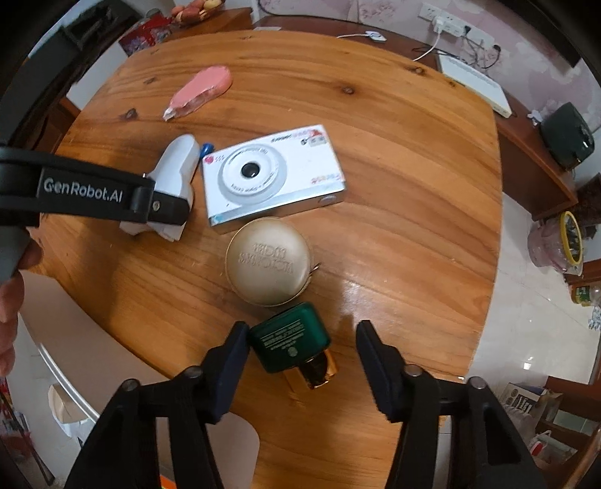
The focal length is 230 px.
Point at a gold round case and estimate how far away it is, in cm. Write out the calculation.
Location: (269, 263)
Edges: (250, 221), (285, 303)
Size in the image = sqrt((285 - 250)^2 + (303 - 221)^2) = 89 px
Real size ≈ 5.1 cm
Depth = focal length * real size / size in the image = 230 * 5.1 / 89 = 13.2 cm
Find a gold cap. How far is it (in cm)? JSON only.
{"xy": [317, 370], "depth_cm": 10.9}
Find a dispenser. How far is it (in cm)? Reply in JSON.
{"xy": [177, 166], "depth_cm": 13.6}
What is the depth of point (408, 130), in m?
0.157
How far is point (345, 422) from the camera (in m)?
0.128
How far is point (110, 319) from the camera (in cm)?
14.1
